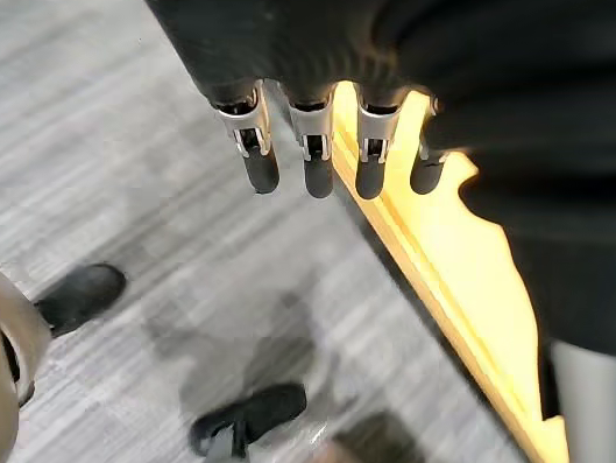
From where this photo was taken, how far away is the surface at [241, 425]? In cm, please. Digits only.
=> 52.0
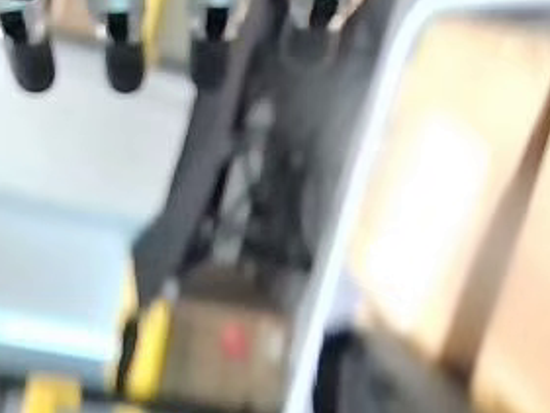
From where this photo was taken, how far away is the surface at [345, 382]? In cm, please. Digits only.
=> 42.5
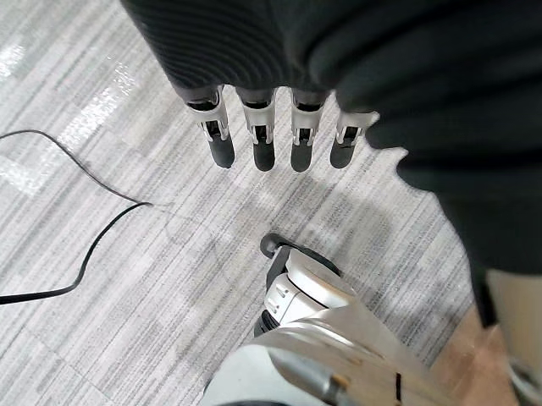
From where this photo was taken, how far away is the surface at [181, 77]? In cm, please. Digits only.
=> 8.1
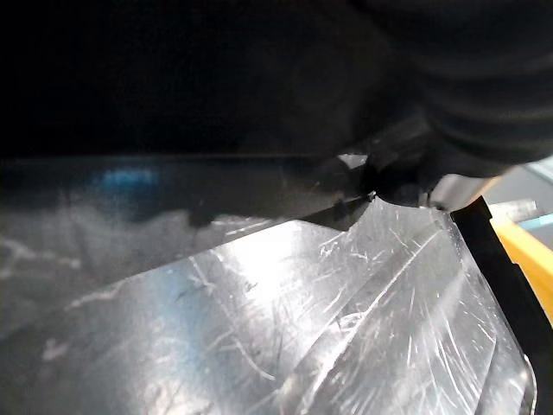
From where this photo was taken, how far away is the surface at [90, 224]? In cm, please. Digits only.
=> 6.3
